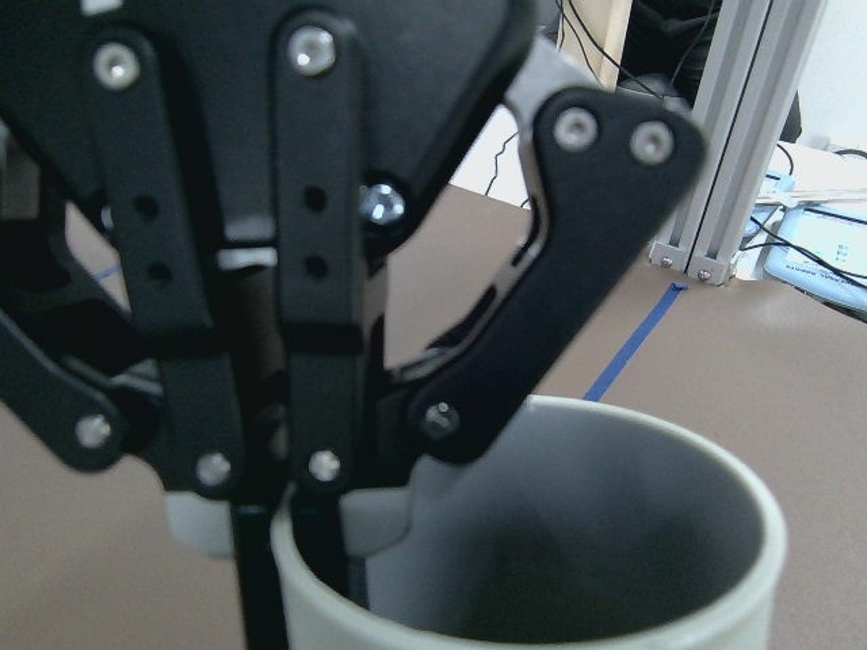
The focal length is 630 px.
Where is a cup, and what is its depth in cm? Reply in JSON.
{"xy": [603, 528], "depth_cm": 14.8}
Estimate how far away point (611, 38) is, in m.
1.126
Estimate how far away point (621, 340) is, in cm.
47.6
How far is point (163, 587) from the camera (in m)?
0.312
